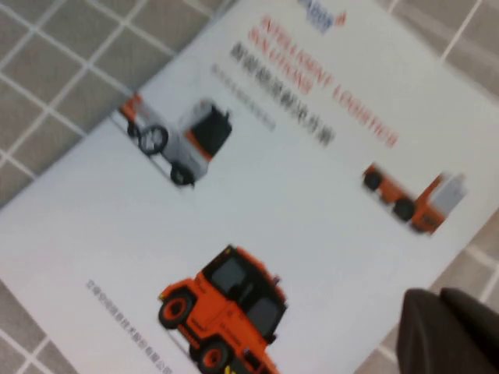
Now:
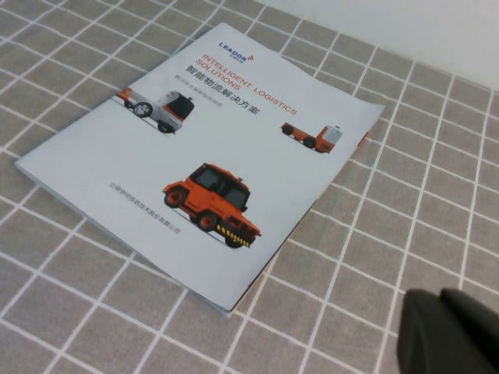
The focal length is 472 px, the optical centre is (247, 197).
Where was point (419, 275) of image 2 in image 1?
out of view
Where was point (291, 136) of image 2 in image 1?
[377, 194]
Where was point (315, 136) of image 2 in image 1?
[416, 197]
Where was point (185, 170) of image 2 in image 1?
[200, 258]
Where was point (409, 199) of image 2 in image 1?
out of view
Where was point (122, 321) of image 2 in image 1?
out of view
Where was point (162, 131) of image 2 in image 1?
[176, 182]
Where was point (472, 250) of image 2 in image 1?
out of view
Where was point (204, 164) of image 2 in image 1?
[228, 248]
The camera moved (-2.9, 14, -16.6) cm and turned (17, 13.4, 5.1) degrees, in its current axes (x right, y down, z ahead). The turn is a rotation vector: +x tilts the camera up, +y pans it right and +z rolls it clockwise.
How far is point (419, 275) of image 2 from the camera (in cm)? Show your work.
Same point in image 1: out of view, so can't triangulate
Depth by eye ≈ 38.2 cm
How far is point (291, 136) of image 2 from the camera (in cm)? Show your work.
Same point in image 1: (377, 194)
Lens distortion: small
Corrected for the turn = (377, 194) rotated by (-17, -13.4, -5.1) degrees = (271, 329)
Shift in y = 329 - 136 = 193 px
Pixels from centre = 329 - 197 = 132 px
Depth = (focal length · move down - pixels from centre · move ahead) / shift = (472 · 14 - 132 · (-16.6)) / 193 = (6608 - (-2191.2)) / 193 = 8799.2 / 193 = 45.6 cm
